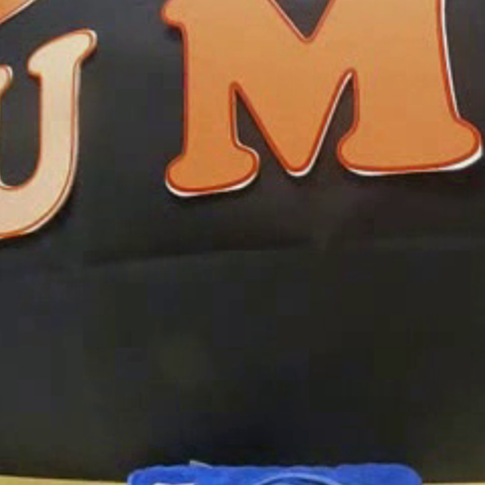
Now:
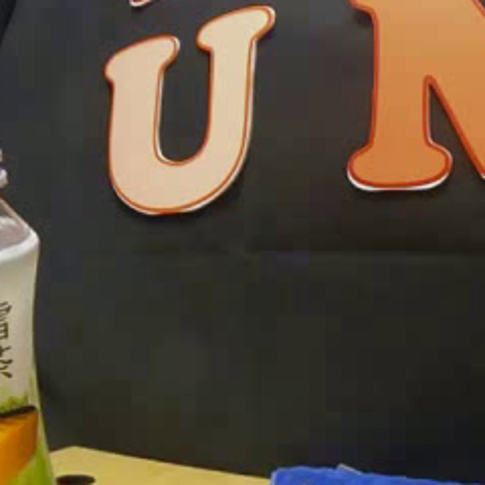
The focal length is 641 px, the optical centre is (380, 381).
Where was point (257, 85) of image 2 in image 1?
[82, 106]
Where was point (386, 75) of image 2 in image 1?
[196, 85]
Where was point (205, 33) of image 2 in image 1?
[34, 59]
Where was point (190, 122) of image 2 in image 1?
[24, 146]
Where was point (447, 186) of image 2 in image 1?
[257, 185]
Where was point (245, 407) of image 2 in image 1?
[95, 414]
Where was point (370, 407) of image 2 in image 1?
[207, 402]
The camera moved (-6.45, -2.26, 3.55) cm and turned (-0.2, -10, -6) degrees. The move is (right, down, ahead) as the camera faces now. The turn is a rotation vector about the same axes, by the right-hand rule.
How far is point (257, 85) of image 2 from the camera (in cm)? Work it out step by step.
In image 1: (82, 106)
Lens distortion: too large to triangulate
Estimated depth ≈ 71.4 cm
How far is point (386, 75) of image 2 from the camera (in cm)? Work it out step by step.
In image 1: (196, 85)
Lens distortion: too large to triangulate
Estimated depth ≈ 64.4 cm
